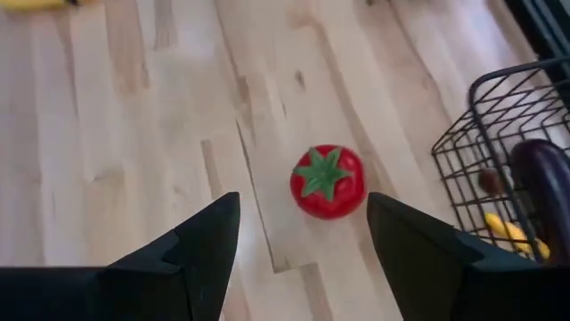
Direction to move the purple eggplant so it's aligned with the gripper (right/left, image frame)?
(A) left
(B) right

A

To get to the purple eggplant, must the red tomato at x=327, y=176 move right or left in the picture?
(A) left
(B) right

B

